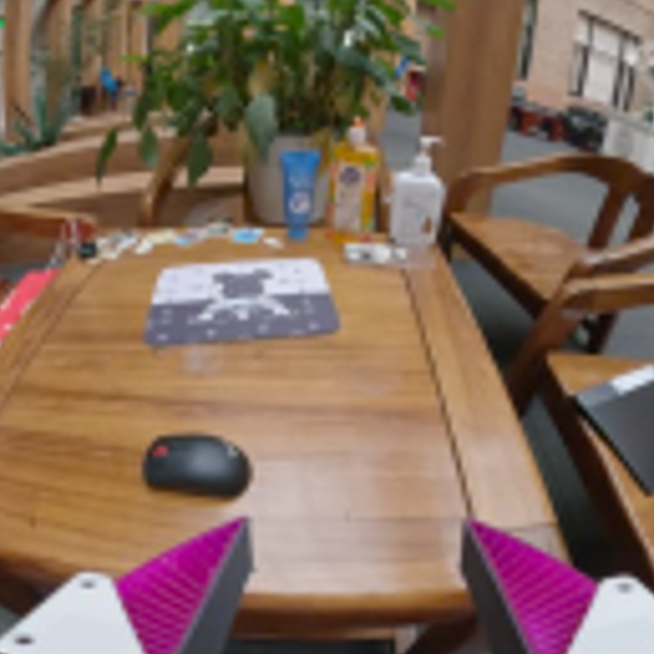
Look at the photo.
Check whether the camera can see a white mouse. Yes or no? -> No
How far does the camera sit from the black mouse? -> Roughly 0.352 m
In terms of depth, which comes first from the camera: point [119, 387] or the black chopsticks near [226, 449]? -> Not in view
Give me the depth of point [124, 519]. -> Roughly 0.325 m
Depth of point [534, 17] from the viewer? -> Roughly 5.293 m
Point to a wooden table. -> [347, 433]
